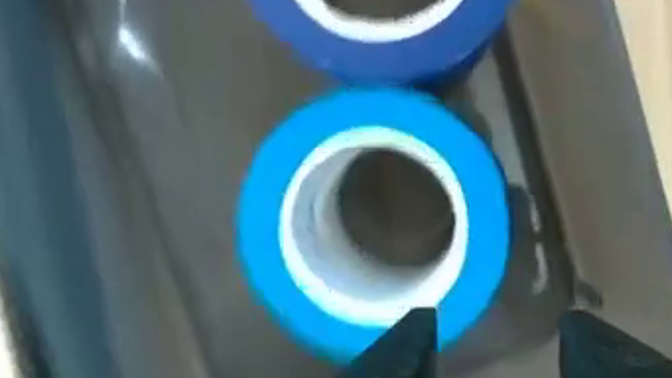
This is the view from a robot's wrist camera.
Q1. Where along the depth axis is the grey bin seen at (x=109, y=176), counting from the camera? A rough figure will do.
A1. 207 mm

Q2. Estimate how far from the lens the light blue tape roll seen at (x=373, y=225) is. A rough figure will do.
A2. 194 mm

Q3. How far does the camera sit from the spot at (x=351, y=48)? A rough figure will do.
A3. 139 mm

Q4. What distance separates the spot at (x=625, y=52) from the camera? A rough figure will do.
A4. 179 mm

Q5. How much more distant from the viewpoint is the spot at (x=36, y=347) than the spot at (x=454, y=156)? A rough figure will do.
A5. 53 mm

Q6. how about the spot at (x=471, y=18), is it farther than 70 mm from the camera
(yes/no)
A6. yes

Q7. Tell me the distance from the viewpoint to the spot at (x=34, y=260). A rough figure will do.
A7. 191 mm

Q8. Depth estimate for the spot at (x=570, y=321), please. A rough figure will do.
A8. 96 mm

